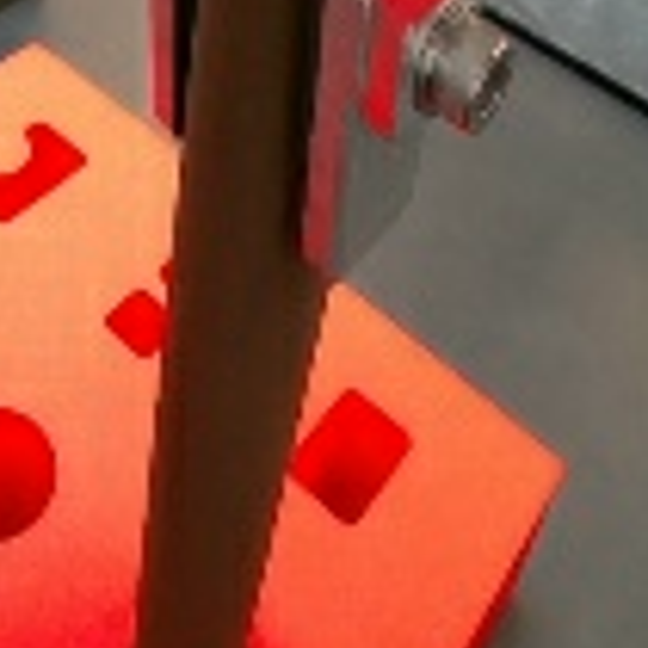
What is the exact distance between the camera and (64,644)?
0.226 metres

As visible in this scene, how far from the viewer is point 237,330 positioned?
0.516ft

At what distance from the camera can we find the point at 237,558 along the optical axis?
18.9cm

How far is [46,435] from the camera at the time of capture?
26.0 cm

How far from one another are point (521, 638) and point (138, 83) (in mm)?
259

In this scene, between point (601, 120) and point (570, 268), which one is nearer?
point (570, 268)

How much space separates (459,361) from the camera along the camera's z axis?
15.22 inches

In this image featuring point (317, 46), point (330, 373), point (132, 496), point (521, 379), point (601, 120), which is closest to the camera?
point (317, 46)

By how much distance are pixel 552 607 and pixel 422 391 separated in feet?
0.249

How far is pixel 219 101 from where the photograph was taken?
0.136 meters

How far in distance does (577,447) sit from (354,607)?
15.1 centimetres

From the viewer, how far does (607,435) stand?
380mm

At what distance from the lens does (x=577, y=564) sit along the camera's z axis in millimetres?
340

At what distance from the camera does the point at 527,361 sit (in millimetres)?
395

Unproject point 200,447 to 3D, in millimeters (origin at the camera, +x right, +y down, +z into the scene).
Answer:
(-22, 17, 172)

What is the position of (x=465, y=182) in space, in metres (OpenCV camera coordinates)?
(0.064, -0.049, 0.456)

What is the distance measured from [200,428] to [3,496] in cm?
13.2

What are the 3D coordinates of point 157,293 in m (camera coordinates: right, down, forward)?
(-0.053, -0.007, 0.300)

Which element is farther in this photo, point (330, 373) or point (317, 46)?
point (330, 373)

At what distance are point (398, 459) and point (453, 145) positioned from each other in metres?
0.205

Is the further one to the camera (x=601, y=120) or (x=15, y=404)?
(x=601, y=120)

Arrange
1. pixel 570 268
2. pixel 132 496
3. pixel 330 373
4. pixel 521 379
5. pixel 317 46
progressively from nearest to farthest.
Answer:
pixel 317 46 → pixel 132 496 → pixel 330 373 → pixel 521 379 → pixel 570 268

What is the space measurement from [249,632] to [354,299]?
4.71 inches
